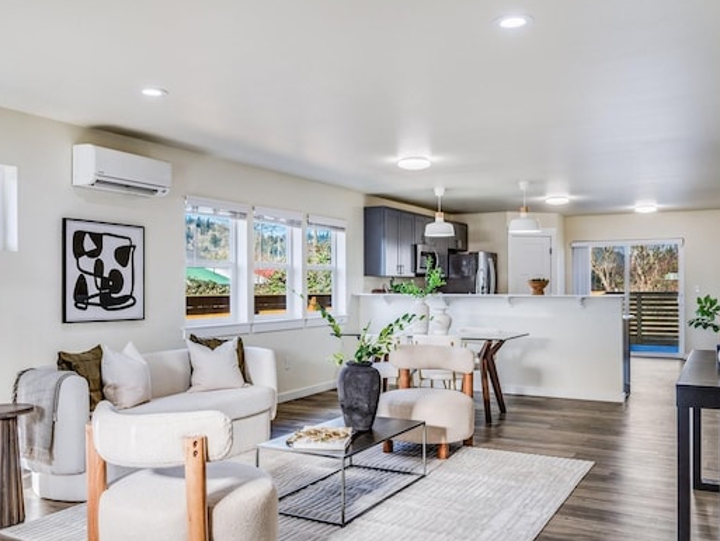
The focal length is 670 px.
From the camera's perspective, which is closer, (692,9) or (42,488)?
(692,9)

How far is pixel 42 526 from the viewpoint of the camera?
3.37 metres

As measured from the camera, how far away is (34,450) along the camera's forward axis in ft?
12.3

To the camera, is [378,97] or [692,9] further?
[378,97]

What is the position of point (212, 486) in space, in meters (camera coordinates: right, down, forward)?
(-0.60, 0.88, 2.69)

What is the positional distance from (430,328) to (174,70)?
4.02 m

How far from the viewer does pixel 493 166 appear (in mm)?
6536

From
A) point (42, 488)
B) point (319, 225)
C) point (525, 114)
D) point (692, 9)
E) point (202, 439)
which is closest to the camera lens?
point (202, 439)

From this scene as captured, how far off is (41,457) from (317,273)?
14.1 feet

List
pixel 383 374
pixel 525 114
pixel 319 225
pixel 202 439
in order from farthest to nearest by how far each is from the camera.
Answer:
pixel 319 225
pixel 383 374
pixel 525 114
pixel 202 439

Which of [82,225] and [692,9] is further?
[82,225]

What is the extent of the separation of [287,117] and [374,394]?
200 centimetres

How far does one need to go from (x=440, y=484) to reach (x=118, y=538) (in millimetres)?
2126

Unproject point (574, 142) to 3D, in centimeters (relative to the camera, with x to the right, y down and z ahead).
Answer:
(173, -103, 544)

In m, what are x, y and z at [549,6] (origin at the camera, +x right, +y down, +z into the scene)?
(0.78, -1.08, 2.78)

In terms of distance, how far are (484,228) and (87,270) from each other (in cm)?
728

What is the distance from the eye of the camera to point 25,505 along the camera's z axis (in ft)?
12.1

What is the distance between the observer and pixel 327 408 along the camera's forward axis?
21.3 feet

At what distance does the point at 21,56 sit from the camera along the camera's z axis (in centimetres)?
334

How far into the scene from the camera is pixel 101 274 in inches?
194

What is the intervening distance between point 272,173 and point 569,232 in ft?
22.1

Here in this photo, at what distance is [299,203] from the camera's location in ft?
23.7

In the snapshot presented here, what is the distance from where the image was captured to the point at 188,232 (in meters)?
5.90
